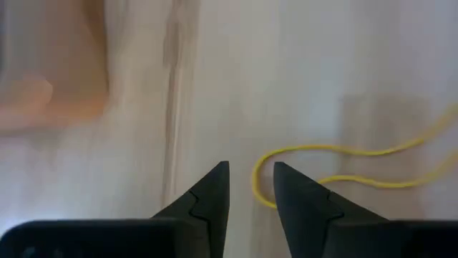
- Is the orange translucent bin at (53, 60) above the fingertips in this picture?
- Yes.
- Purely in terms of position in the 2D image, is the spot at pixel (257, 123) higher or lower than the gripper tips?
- Higher.
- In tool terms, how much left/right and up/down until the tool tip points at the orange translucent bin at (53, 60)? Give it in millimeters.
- Left 99mm / up 49mm.
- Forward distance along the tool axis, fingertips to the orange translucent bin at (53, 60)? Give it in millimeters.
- 22mm.
